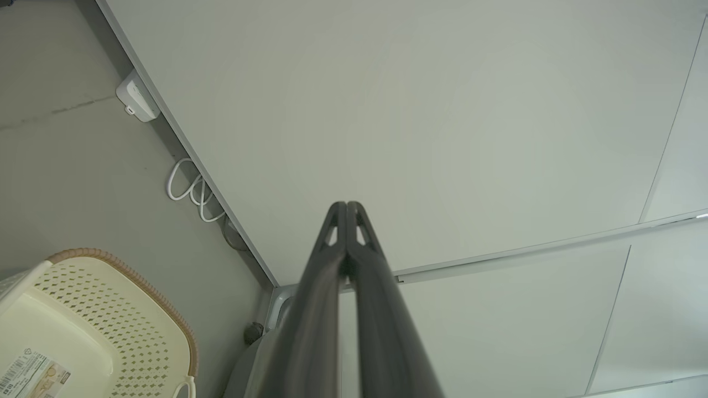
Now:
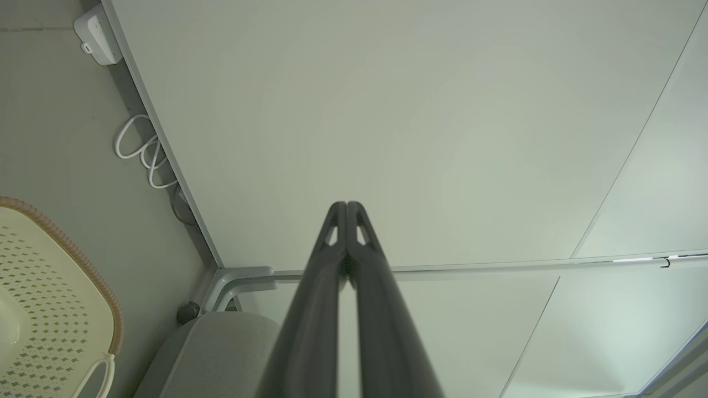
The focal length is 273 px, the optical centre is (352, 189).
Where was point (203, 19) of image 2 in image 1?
[221, 62]
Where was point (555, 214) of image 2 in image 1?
[609, 179]
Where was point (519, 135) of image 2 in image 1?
[549, 103]
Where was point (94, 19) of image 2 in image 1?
[131, 83]
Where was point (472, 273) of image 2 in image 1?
[529, 257]
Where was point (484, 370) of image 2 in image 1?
[563, 359]
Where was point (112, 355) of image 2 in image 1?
[191, 377]
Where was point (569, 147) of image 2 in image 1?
[609, 104]
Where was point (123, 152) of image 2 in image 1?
[174, 195]
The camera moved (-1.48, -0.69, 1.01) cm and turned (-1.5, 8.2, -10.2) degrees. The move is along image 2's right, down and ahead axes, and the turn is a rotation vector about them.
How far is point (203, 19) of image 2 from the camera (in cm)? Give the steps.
Same point in image 1: (221, 62)
Lens distortion: small
Without the rotation = (221, 62) rotated by (1.5, -8.2, 10.2) degrees = (196, 16)
Shift in x = 196 - 203 = -7 px, too small to triangulate
Depth ≈ 50.0 cm
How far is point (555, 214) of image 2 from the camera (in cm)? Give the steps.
Same point in image 1: (609, 179)
Lens distortion: too large to triangulate
Depth ≈ 76.2 cm
